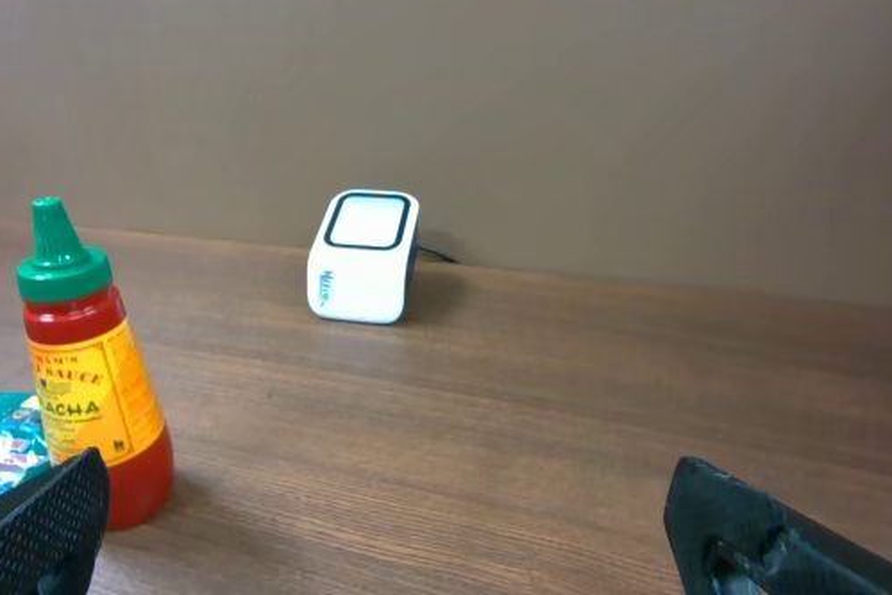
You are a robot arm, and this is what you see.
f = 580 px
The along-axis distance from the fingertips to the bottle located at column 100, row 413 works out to 15.7 cm.
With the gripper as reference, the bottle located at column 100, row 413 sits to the left.
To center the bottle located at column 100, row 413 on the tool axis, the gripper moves 14.3 cm left and 11.1 cm down.
